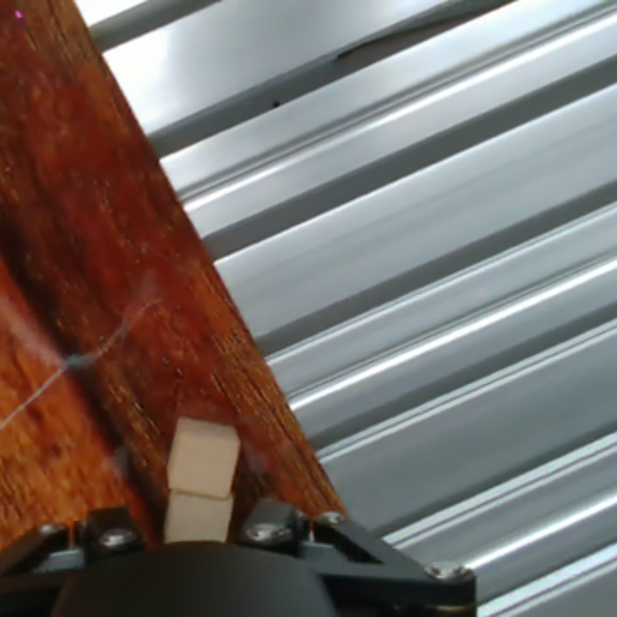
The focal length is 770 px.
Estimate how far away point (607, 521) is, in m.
0.283
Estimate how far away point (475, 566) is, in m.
0.281
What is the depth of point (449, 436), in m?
0.278
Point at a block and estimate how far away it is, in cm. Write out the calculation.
Position in the image: (206, 443)
Endpoints: (196, 494), (210, 423)
Size in pixels = √((210 − 196)² + (494 − 423)²) = 72 px
Actual size ≈ 2.3 cm
Distance from the camera = focal length × actual size ÷ size in pixels = 770 × 2.3 ÷ 72 = 24.6 cm
